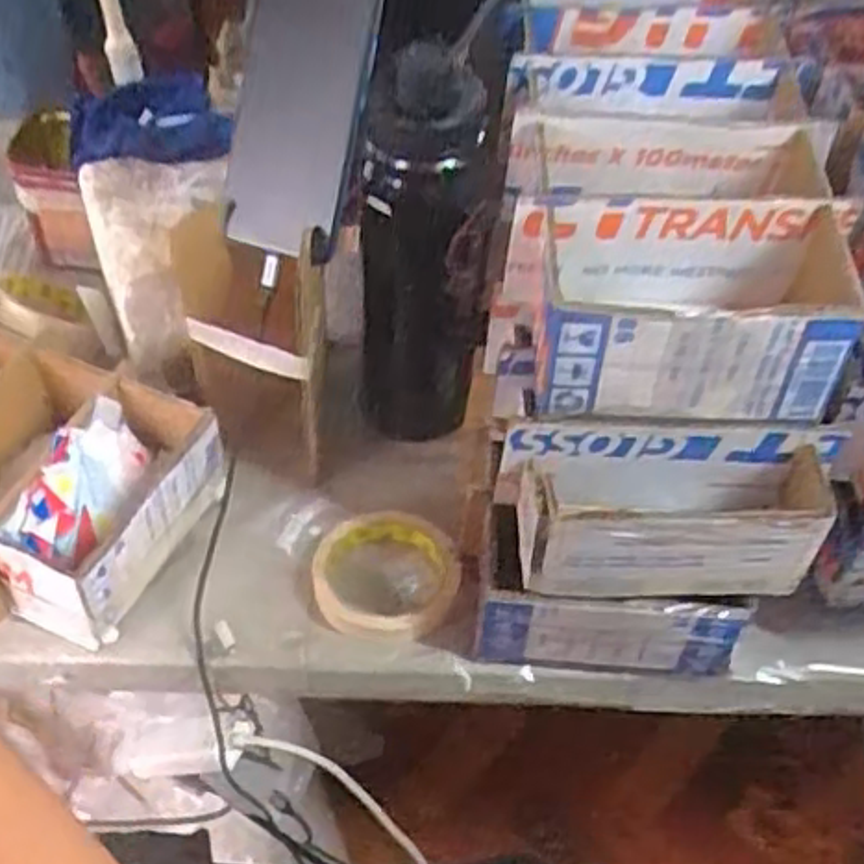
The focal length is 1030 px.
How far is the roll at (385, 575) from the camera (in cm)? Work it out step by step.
Opposite edges: (309, 572), (462, 572)
Physical size ≈ 10.1 cm
Size in the image = 462 − 309 = 153 px
Distance = focal length × physical size / size in the image = 1030 × 10.1 / 153 = 68.0 cm
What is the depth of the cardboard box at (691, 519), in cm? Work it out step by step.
Opposite edges: (517, 532), (835, 516)
Physical size ≈ 17.5 cm
Size in the image = √((835 − 517)² + (532 − 516)²) = 318 px
Distance = focal length × physical size / size in the image = 1030 × 17.5 / 318 = 56.7 cm
